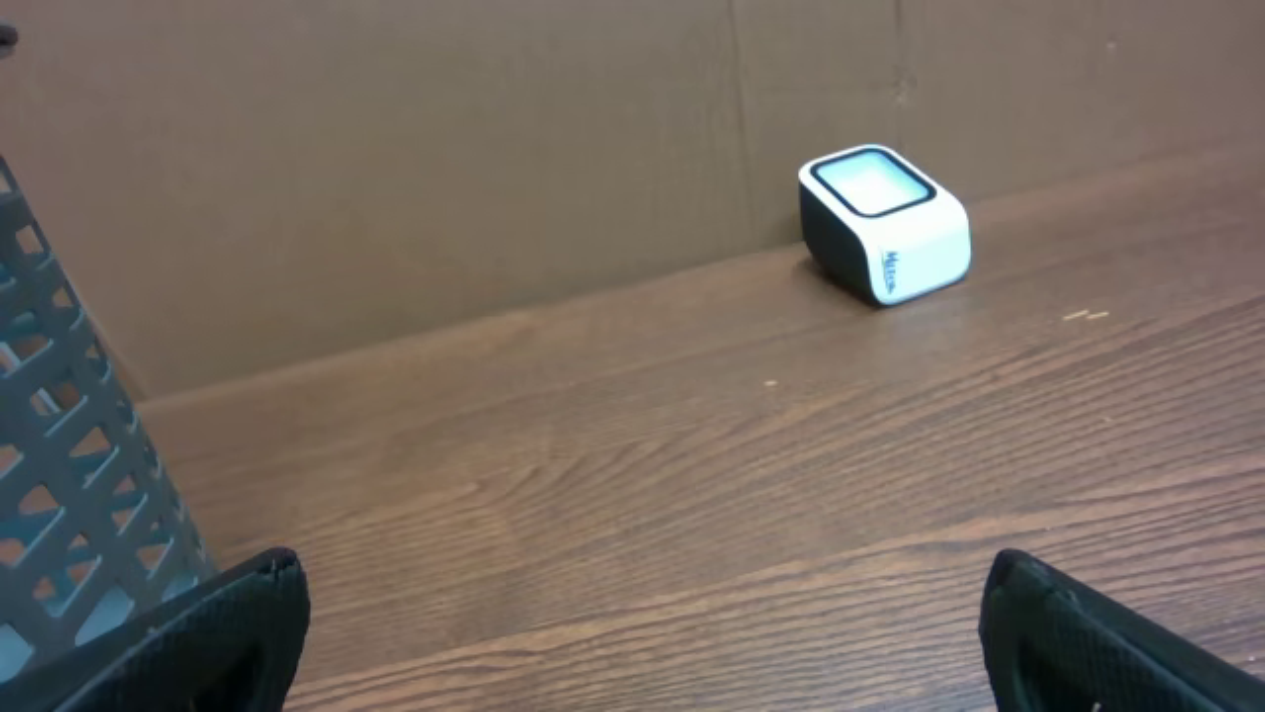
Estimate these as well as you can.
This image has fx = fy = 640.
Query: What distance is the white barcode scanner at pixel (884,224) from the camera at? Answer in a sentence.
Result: Relative to the camera, the white barcode scanner at pixel (884,224) sits at a depth of 18.4in.
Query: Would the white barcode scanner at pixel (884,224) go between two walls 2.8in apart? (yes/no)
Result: No.
